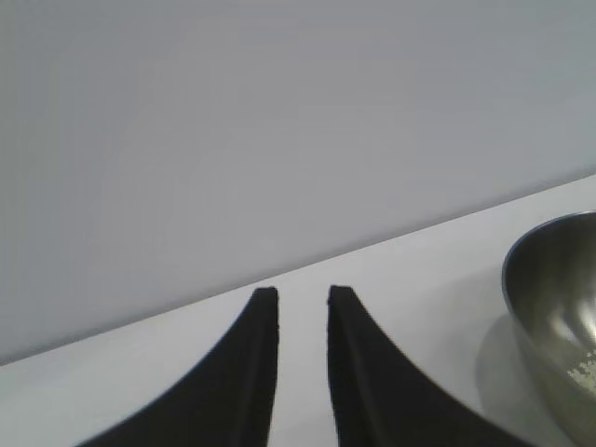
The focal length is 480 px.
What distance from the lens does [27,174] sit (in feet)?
1.238

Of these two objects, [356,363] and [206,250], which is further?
[206,250]

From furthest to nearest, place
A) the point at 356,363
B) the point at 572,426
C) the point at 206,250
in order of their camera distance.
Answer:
the point at 206,250
the point at 572,426
the point at 356,363

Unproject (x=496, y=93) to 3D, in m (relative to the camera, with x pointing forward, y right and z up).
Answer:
(0.492, 0.196, 0.119)

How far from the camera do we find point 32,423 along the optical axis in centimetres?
38.3

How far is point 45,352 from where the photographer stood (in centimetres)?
44.6

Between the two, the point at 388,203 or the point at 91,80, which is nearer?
the point at 91,80

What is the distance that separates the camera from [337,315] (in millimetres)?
103

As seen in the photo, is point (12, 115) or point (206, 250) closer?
point (12, 115)

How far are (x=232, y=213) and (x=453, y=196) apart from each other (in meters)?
0.250

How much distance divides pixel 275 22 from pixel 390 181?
0.662 feet

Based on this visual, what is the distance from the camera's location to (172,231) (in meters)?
0.442

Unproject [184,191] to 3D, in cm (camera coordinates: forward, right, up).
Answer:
(43.0, -10.6, 1.8)

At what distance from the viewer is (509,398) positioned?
0.350 m

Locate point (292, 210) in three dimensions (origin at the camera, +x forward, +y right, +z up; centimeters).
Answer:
(47.7, -1.1, 0.0)

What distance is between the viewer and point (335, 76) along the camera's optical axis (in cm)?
42.8

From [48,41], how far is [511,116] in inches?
17.12

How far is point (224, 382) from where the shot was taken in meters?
0.078

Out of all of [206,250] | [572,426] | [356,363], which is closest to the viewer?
[356,363]

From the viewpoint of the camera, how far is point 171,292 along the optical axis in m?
0.466

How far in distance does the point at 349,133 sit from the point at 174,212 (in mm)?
180

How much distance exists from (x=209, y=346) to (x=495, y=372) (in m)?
0.236

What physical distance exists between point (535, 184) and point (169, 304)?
43.6cm
